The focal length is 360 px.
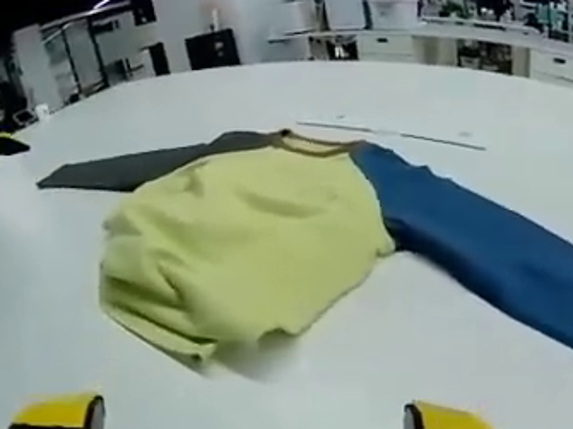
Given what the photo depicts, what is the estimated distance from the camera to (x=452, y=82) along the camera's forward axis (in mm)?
743

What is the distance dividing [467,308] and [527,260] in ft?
0.239

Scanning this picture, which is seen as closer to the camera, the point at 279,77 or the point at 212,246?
the point at 212,246

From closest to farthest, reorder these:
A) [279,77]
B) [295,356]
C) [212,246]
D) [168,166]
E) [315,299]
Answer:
1. [295,356]
2. [315,299]
3. [212,246]
4. [168,166]
5. [279,77]

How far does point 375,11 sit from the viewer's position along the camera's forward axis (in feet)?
6.903

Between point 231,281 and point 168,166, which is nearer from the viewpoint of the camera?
point 231,281

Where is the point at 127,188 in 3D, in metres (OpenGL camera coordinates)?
(-0.217, 0.037, -0.462)

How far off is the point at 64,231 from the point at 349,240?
34.0 cm

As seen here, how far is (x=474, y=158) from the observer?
39.9 cm

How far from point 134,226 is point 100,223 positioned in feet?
0.546

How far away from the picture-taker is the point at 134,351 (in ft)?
0.723

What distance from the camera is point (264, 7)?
9.017 feet

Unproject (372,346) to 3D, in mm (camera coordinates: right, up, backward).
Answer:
(53, -78, -204)

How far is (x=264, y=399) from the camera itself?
182mm

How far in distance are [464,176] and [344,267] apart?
203 mm

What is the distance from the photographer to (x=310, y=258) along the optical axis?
10.75 inches

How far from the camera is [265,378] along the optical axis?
194mm

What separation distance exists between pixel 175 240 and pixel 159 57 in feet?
11.583

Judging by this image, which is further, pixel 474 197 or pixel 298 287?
pixel 474 197

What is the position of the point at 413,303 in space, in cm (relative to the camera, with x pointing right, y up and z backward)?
(8.6, -5.8, -22.7)

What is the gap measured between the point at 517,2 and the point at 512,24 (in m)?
0.525

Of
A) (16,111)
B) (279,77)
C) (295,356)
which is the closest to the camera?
(295,356)

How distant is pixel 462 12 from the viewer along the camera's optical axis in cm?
422.5
